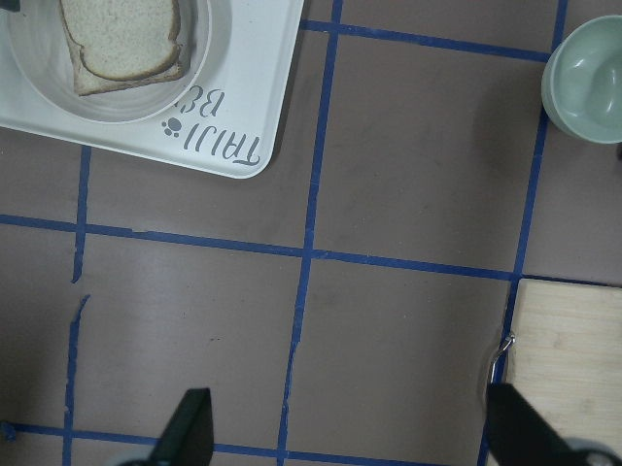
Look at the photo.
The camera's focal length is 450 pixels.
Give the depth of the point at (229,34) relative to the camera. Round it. Approx. 47 cm
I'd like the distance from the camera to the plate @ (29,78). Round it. Approx. 46 cm
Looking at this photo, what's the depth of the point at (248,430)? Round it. Approx. 52 cm
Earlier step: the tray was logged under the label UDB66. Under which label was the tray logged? The tray was logged under the label UDB66.
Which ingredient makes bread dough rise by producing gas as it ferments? Yeast
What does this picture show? A robot gripper's view down onto a grey surface marked with a blue grid, with bread in a dish on a white tray, a pale green bowl and a light wooden board around the edges.
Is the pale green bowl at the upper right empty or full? Empty
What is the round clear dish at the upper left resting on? A white tray
